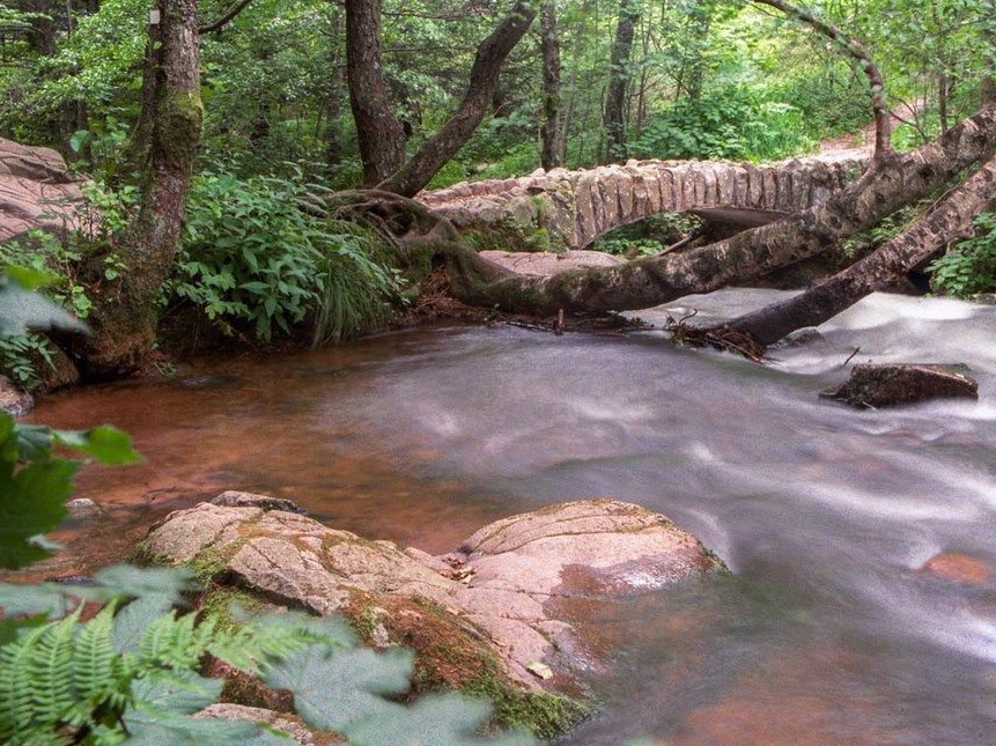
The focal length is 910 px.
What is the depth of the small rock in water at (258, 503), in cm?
335.4
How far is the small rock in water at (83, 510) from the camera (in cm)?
374.6
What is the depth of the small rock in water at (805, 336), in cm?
855.5
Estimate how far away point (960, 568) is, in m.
3.641
